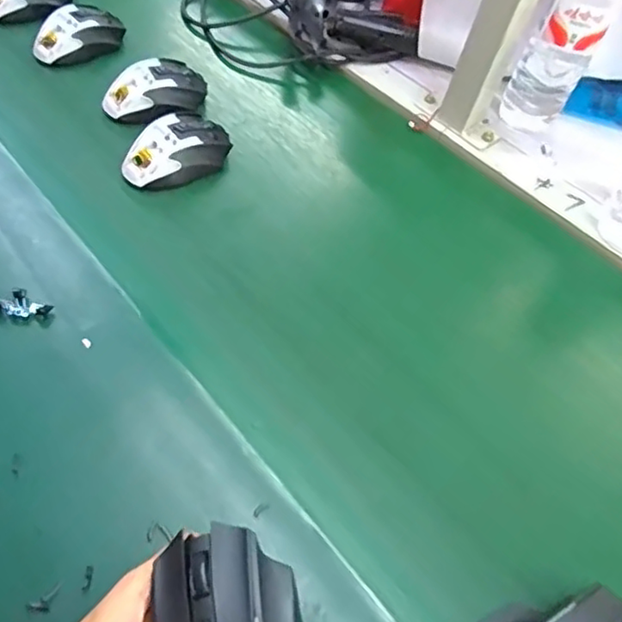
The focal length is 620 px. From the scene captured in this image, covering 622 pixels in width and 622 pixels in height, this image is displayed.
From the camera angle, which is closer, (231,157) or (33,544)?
(33,544)

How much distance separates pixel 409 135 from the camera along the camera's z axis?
709 mm

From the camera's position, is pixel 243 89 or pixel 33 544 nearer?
pixel 33 544

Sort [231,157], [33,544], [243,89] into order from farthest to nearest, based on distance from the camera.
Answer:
[243,89] > [231,157] > [33,544]

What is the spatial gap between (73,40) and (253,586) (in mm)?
632

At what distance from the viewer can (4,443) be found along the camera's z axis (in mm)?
436

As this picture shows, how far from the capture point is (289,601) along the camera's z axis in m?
0.322

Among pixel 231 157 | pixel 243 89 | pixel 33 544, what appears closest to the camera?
pixel 33 544

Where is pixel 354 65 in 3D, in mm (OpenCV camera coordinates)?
(50, -302, 752)

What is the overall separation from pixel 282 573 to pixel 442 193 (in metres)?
0.522

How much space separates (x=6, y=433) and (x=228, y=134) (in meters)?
0.372

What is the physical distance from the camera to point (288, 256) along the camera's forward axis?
69.4 centimetres

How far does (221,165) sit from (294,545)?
1.237 feet

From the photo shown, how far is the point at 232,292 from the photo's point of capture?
2.217 feet

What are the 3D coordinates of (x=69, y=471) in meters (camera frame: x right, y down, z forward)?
(-0.173, 0.113, 0.436)

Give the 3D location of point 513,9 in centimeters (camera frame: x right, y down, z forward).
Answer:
(18.8, -28.7, 59.5)

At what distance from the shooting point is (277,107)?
711 mm

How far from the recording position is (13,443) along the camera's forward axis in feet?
1.435

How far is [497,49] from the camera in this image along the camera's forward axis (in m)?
0.627

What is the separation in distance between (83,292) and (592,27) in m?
0.548

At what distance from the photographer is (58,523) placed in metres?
0.414

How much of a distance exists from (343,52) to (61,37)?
13.53 inches
